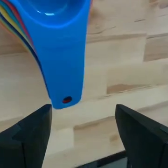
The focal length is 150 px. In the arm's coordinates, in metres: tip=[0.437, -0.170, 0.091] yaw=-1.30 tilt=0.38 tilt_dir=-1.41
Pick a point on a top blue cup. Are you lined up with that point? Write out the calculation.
Top blue cup: at (61, 42)
Spot straight below the gripper: (69, 92)
Gap right in the picture: about -0.010 m
Gap up in the picture: about 0.046 m
Picture right, in the arm's axes = (cos(yaw), sin(yaw)) = (cos(-1.30), sin(-1.30)) = (0.267, -0.964)
Picture up, in the arm's axes = (-sin(yaw), cos(yaw)) = (0.964, 0.267)
Move = gap right * picture right + gap up * picture up = -0.010 * (0.267, -0.964) + 0.046 * (0.964, 0.267) = (0.042, 0.022) m
Goal = tip + move = (0.437, -0.170) + (0.042, 0.022) = (0.479, -0.148) m
Length of the move = sqrt(0.042^2 + 0.022^2) = 0.047 m
Lined up (within 0.02 m)? 0.047 >= 0.02, so no
